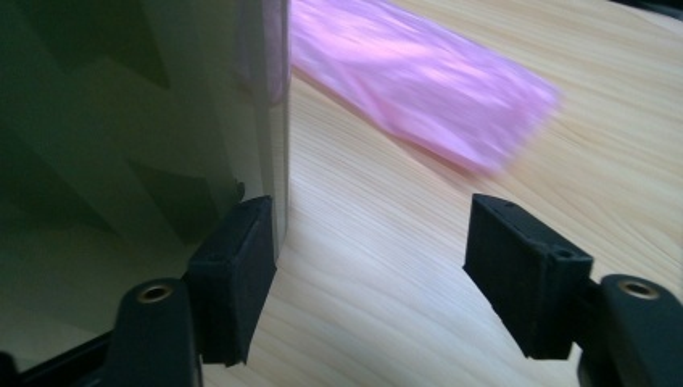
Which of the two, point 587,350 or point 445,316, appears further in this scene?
point 445,316

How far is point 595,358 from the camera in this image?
0.204 feet

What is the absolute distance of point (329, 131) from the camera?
8.36 inches

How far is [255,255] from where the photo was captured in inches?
3.17

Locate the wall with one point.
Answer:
[121,121]

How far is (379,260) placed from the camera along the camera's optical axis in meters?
0.166

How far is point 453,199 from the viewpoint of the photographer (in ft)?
0.614

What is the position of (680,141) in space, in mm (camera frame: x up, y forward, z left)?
(33, 217, -212)

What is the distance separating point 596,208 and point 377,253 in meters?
0.123

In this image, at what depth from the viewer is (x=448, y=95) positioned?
23.5cm

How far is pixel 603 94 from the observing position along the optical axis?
0.792 ft

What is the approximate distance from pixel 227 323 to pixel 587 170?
21.6cm

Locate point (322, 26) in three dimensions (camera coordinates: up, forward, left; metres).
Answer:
(0.133, 0.278, 0.014)

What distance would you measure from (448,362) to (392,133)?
128 mm

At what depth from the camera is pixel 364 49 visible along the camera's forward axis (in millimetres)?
262

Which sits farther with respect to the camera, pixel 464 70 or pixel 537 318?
pixel 464 70

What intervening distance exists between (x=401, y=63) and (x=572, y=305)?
0.716 ft

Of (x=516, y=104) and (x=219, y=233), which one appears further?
(x=516, y=104)
